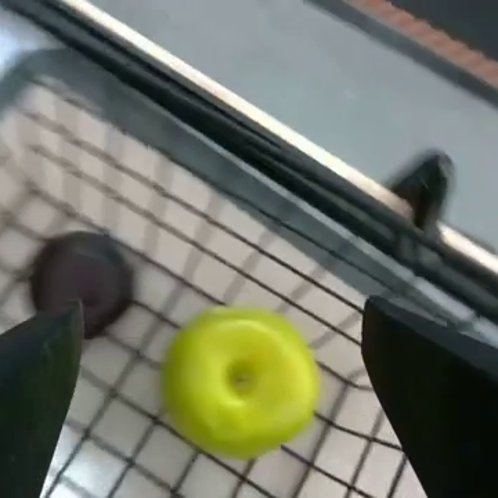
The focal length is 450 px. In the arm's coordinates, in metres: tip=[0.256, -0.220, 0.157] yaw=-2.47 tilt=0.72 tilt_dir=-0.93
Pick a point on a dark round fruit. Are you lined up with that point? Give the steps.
Dark round fruit: pixel (82, 281)
Going straight down, the gripper lands at: (207, 366)
Offset right in the picture ≈ -0.061 m
Offset up in the picture ≈ 0.041 m
Picture right, in the arm's axes = (cos(yaw), sin(yaw)) = (cos(-2.47), sin(-2.47)) = (-0.783, -0.622)
Picture up, in the arm's axes = (-sin(yaw), cos(yaw)) = (0.622, -0.783)
Move = offset right × picture right + offset up × picture up = -0.061 × (-0.783, -0.622) + 0.041 × (0.622, -0.783) = (0.073, 0.006) m
Target = tip + move = (0.256, -0.220) + (0.073, 0.006) = (0.329, -0.214) m
Distance to move = √(0.073² + 0.006²) = 0.073 m
Lined up (within 0.02 m)? 0.073 ≥ 0.02, so no
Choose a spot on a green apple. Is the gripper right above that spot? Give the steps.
Green apple: pixel (241, 381)
Going straight down, the gripper lands at: (207, 366)
Offset right in the picture ≈ 0.015 m
Offset up in the picture ≈ -0.007 m
Picture right, in the arm's axes = (cos(yaw), sin(yaw)) = (cos(-2.47), sin(-2.47)) = (-0.783, -0.622)
Picture up, in the arm's axes = (-sin(yaw), cos(yaw)) = (0.622, -0.783)
Move = offset right × picture right + offset up × picture up = 0.015 × (-0.783, -0.622) + (-0.007) × (0.622, -0.783) = (-0.016, -0.004) m
Target = tip + move = (0.256, -0.220) + (-0.016, -0.004) = (0.240, -0.224) m
Distance to move = √((-0.016)² + (-0.004)²) = 0.016 m
Lined up (within 0.02 m)? 0.016 < 0.02, so yes
